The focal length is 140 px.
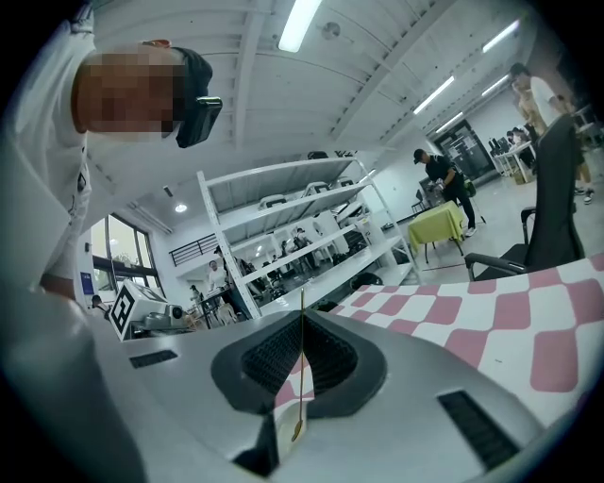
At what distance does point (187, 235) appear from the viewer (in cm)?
620.5

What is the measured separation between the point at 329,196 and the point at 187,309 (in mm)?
7441

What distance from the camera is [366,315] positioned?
35.2cm

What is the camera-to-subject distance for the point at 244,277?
943 millimetres

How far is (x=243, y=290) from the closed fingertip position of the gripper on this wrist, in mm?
937

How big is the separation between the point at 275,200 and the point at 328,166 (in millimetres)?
870

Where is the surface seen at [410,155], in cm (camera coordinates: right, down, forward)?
(352.1, -289.7, 365.1)

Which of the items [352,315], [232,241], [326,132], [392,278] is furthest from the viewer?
[326,132]

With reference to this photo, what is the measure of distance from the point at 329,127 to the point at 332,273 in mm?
2704

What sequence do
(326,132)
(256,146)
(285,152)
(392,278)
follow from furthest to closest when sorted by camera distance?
(326,132) > (285,152) > (256,146) > (392,278)

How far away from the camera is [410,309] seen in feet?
0.893

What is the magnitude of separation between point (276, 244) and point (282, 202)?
5580 mm

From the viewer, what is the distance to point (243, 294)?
906 mm

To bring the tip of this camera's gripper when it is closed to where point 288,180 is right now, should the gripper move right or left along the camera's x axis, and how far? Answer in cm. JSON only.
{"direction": "left", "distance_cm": 16.4}

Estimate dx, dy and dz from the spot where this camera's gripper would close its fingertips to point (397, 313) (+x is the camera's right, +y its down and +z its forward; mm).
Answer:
(233, 115, 180)

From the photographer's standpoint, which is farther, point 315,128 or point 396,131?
point 396,131

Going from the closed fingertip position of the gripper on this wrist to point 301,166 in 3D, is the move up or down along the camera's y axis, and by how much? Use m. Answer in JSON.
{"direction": "up", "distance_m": 0.874}

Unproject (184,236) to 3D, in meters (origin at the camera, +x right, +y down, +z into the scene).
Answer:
(-6.028, -0.353, 6.142)

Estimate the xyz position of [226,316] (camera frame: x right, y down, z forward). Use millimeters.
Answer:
(-1678, 1625, 2779)

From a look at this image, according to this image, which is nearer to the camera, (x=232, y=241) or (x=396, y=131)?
(x=232, y=241)

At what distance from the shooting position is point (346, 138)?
2767 millimetres

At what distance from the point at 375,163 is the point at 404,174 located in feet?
4.084

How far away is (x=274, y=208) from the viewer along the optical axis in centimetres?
115.1

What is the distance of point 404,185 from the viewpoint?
427.2 cm

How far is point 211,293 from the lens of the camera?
7.303 feet

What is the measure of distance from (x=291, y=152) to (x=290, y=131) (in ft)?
1.220
